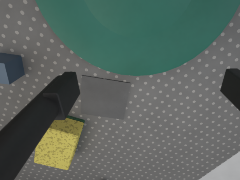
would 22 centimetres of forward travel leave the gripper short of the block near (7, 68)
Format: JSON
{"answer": false}
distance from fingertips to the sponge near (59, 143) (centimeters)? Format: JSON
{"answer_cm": 24.3}
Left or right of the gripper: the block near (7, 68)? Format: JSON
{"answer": "left"}
